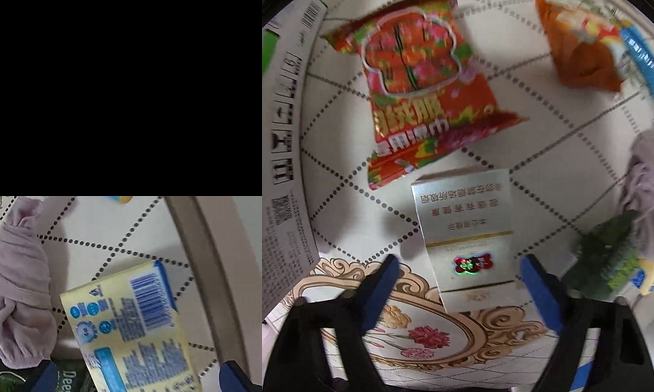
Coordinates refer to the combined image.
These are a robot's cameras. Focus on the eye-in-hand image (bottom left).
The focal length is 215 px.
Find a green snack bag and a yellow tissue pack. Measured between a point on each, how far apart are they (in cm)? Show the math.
Green snack bag: at (0, 379), depth ≈ 12.3 cm
Yellow tissue pack: at (132, 334), depth ≈ 11.0 cm
Offset in the image plane ≈ 10.3 cm
Depth offset = 12.3 - 11.0 = 1.3 cm
Straight-line distance = √(offset in the image plane² + depth offset²) = √(10.3² + 1.3²) = 10.4 cm
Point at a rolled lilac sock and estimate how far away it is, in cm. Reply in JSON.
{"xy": [21, 292], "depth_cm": 13.3}
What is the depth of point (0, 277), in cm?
12.9
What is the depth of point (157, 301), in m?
0.11
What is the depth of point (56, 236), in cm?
15.3
